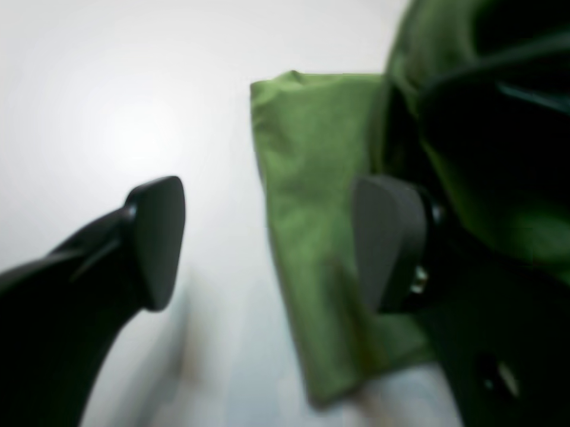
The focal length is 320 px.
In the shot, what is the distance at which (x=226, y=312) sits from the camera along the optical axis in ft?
0.525

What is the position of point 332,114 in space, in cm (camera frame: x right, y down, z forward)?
(2.6, -5.5, 18.1)

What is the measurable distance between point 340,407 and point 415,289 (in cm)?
11.5

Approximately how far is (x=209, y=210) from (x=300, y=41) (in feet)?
0.405

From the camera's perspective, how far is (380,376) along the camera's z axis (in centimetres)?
17.2

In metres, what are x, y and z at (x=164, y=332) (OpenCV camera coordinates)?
(-0.058, 0.057, 0.151)

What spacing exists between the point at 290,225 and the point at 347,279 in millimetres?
40

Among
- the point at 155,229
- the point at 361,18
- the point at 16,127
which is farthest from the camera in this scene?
the point at 361,18

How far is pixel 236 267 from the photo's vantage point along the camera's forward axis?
0.166 metres

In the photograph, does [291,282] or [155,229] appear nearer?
[155,229]

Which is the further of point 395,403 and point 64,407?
point 395,403

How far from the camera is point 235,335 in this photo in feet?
0.521

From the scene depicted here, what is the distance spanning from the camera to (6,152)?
0.486 feet

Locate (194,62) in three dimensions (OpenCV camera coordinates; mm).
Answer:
(-52, -86, 183)

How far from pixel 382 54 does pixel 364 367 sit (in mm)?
194

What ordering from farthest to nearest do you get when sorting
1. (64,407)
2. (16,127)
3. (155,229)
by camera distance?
(16,127) > (155,229) > (64,407)

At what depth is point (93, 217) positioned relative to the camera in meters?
0.153

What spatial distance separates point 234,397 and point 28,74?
7.54 inches

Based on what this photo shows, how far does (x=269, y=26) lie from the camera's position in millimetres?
201

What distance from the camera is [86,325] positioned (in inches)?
2.59

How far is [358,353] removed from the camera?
0.161m

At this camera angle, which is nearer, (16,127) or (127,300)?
(127,300)

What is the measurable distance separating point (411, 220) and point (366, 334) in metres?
0.108
